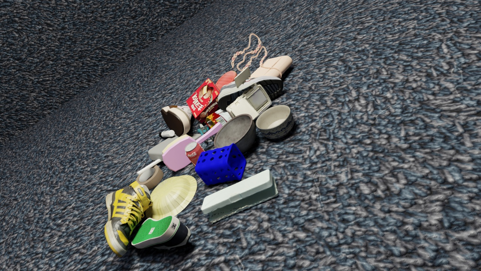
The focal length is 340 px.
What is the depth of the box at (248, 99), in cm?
112.6
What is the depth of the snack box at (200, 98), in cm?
135.5
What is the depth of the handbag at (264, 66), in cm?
129.2
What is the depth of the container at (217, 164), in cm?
99.7
